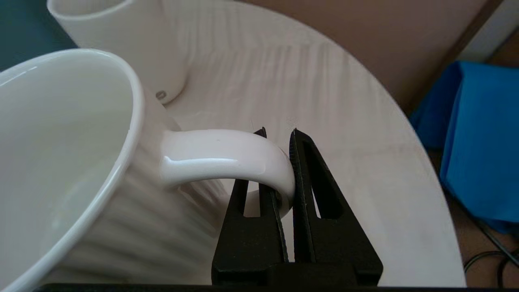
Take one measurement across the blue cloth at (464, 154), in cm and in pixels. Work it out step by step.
True size ≈ 22.6 cm
Edge pixels: (464, 62), (464, 205)
Size in the image = 205 - 62 = 143 px
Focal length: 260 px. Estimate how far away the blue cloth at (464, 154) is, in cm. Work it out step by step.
Distance = focal length * true size / size in the image = 260 * 22.6 / 143 = 41.1 cm
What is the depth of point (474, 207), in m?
0.405
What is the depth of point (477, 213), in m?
0.406
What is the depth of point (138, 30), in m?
0.194
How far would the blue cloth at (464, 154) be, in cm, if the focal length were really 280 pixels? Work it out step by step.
Distance = focal length * true size / size in the image = 280 * 22.6 / 143 = 44.3 cm
